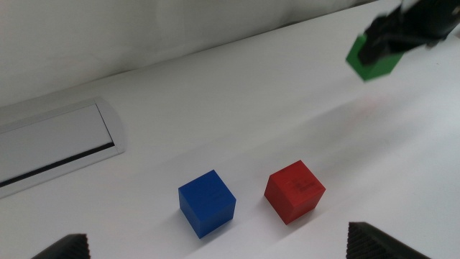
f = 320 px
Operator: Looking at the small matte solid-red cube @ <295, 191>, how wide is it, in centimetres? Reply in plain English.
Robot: 6.5cm wide.
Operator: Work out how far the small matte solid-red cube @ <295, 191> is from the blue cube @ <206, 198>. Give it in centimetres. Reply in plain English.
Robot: Roughly 10.1cm.
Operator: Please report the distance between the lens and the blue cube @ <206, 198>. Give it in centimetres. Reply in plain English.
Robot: Roughly 36.3cm.
